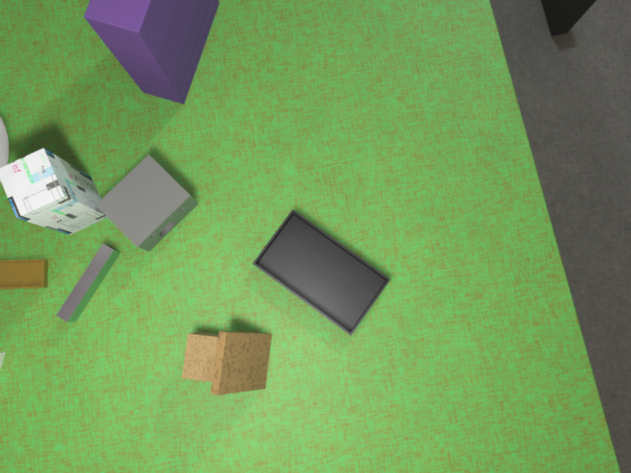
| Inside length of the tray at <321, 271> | 132mm |
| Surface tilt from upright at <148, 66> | 0° |
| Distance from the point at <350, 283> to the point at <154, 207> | 235mm |
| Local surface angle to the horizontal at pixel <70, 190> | 90° |
